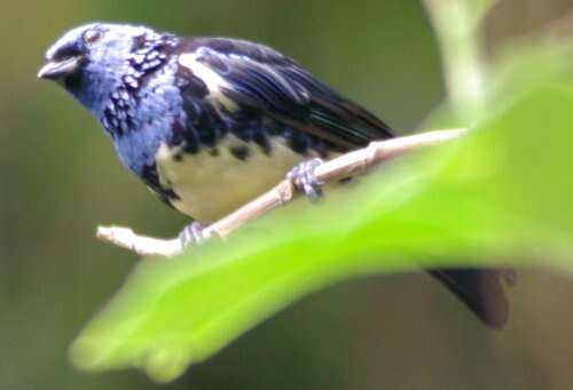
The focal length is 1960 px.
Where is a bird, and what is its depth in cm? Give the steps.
Location: (224, 125)
Opposite edges: (55, 42), (502, 276)
Apparent size = sqrt((502 - 55)^2 + (276 - 42)^2) = 505 px
Actual size ≈ 13.2 cm
Distance = focal length * actual size / apparent size = 1960 * 13.2 / 505 = 51.2 cm
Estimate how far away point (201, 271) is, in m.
0.213
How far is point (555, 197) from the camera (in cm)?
21.4
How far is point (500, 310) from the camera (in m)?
0.499
